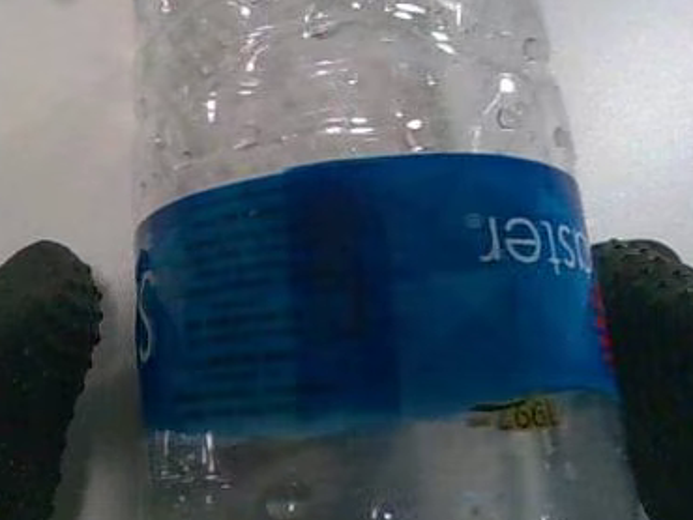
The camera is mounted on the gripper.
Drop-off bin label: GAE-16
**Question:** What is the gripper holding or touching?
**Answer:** Its fingers are on either side of a clear plastic bottle, though firm contact isn't certain from this view.

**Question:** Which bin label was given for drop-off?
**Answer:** The drop-off bin label is GAE-16.

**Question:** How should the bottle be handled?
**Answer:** Grip it gently, since the thin plastic could crush or slip.

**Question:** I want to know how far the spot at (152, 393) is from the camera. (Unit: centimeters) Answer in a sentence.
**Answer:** From the lens, the spot at (152, 393) is about 8.3 cm away.

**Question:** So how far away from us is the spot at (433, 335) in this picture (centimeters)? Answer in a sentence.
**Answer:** Judging by eye, the spot at (433, 335) is 7.4 cm from the camera.

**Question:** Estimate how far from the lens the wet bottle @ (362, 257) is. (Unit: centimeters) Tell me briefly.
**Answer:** The camera depth at the wet bottle @ (362, 257) is 7.6 cm.

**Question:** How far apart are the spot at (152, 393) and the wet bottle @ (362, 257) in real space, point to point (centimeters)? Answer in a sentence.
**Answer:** The wet bottle @ (362, 257) lies at a distance from the spot at (152, 393) of about 2.9 cm.

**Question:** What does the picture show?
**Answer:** A clear plastic bottle with a blue label sits between two dark, textured gripper fingers against a pale surface.

